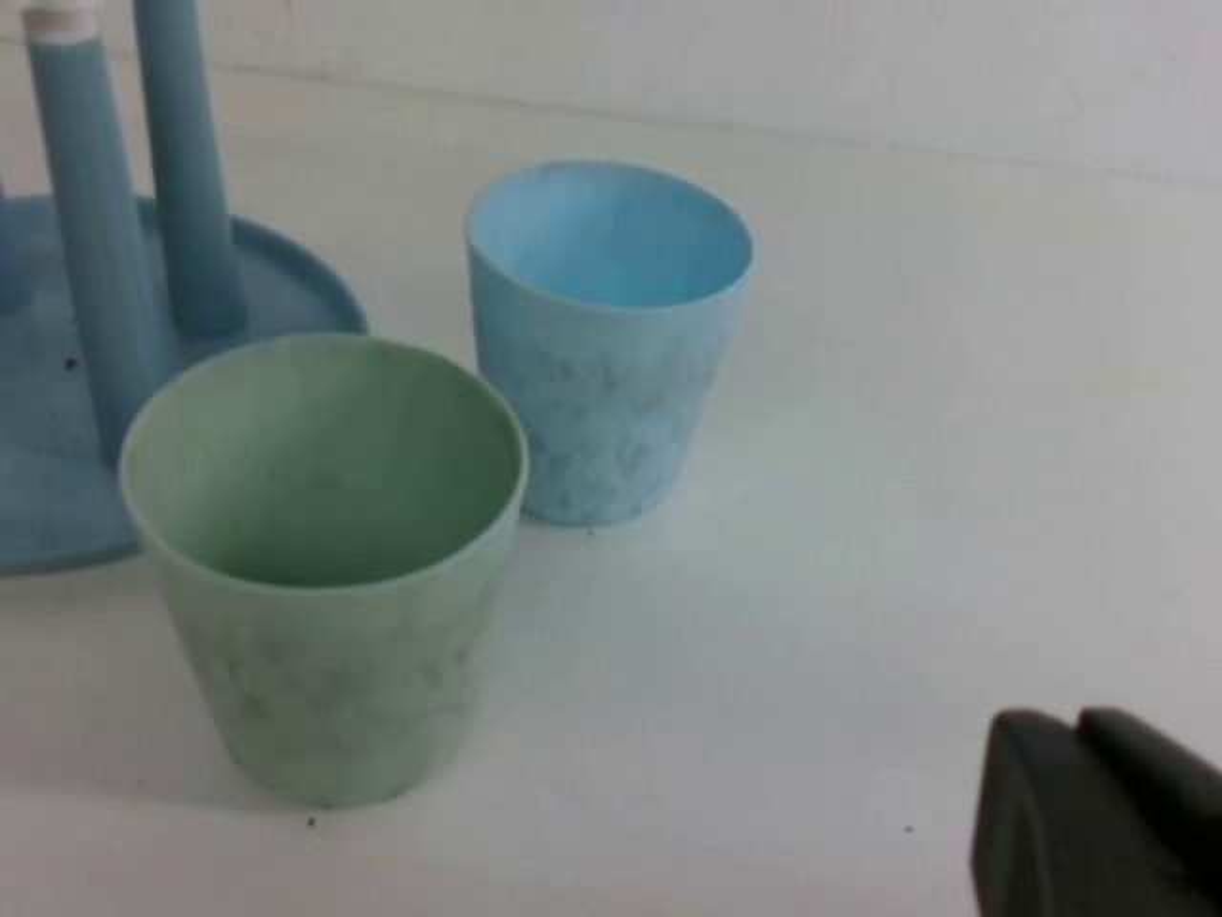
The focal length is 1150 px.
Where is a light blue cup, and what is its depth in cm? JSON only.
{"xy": [606, 335], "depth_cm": 28.7}
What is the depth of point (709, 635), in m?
0.32
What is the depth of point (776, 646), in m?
0.32
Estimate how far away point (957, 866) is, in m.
0.28
